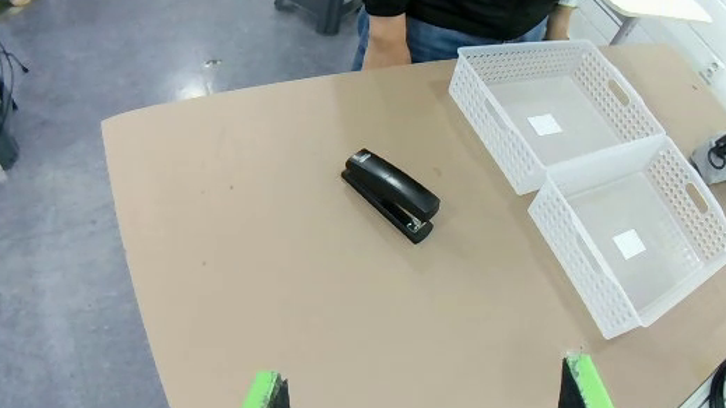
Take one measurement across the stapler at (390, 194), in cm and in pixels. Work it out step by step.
True size ≈ 5.3 cm
Edge pixels: (377, 209), (408, 175)
Size in pixels = √((408 − 377)² + (209 − 175)²) = 46 px
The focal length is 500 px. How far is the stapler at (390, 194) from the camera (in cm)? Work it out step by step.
Distance from the camera = focal length × true size / size in pixels = 500 × 5.3 / 46 = 57.6 cm
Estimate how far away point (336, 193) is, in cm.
56.3
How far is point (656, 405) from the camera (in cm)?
53.7
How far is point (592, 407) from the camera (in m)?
0.114
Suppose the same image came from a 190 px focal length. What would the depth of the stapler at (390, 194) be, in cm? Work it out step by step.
Distance from the camera = focal length × true size / size in pixels = 190 × 5.3 / 46 = 21.9 cm
